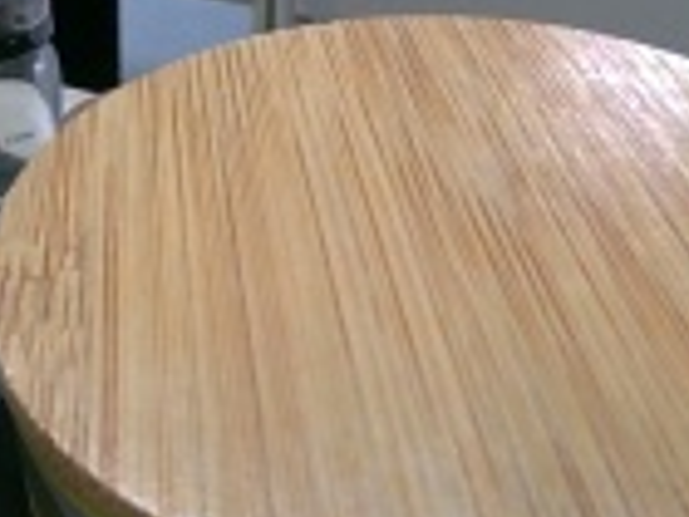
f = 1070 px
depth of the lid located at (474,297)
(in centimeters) 6.0
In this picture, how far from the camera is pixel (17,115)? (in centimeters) 31.5
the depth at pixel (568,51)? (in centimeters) 8.4
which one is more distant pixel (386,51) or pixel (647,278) pixel (386,51)
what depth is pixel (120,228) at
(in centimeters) 6.4
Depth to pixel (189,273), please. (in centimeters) 6.1
